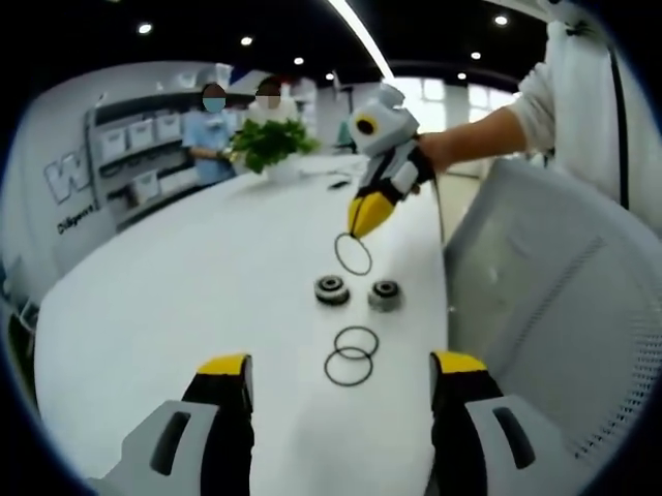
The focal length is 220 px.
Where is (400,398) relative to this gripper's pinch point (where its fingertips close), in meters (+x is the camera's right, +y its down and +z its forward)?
(0.050, 0.064, 0.036)

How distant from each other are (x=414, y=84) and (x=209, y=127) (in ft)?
15.126

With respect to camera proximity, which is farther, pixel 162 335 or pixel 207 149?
pixel 207 149

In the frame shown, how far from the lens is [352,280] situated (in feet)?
0.980

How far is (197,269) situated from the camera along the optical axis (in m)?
0.341

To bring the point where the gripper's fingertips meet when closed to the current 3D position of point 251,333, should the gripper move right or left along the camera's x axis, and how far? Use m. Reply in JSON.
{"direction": "left", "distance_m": 0.099}

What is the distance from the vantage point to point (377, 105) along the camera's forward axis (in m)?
0.209

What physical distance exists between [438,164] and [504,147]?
0.124m

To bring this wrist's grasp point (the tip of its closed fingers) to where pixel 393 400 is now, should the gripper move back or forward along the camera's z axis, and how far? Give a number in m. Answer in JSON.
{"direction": "forward", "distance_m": 0.035}

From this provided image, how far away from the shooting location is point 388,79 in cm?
374.9

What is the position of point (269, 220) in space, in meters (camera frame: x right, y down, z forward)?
(-0.167, -0.082, 0.522)

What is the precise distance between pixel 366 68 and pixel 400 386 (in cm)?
575.6

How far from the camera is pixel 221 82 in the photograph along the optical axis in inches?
72.66

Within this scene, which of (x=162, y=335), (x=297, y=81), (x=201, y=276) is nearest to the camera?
(x=162, y=335)

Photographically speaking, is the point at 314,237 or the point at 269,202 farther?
the point at 269,202

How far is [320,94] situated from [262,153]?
466.0 cm

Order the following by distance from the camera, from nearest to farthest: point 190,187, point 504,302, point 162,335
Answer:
point 504,302
point 162,335
point 190,187

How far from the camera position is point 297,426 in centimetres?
13.3

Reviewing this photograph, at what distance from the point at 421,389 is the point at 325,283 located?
16.2cm

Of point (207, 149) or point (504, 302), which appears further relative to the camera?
point (207, 149)

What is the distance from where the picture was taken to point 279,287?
11.48 inches

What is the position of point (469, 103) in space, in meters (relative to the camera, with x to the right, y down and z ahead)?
(2.966, -3.378, 3.415)

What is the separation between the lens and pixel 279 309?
25.5 cm

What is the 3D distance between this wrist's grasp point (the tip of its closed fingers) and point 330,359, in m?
0.088

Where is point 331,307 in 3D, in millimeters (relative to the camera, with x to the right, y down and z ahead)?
(-7, 63, 255)

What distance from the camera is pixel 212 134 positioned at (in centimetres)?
137.6

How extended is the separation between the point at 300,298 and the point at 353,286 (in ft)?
0.231
